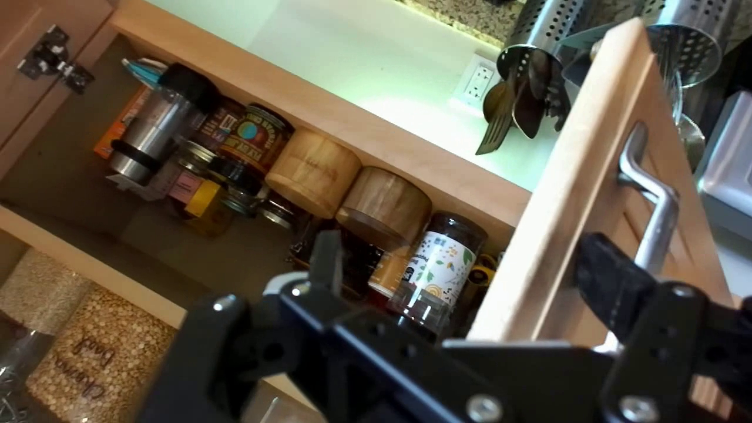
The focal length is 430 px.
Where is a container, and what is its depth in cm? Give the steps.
Position in the image: (312, 175)
Edges: (281, 154), (346, 191)
Span in the image = √((346 - 281)² + (191 - 154)²) = 75 px
Real span ≈ 8.1 cm
Depth = focal length × real span / span in the image = 430 × 8.1 / 75 = 46.4 cm
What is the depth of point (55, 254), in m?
0.425
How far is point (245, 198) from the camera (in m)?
0.536
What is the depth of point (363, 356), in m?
0.085
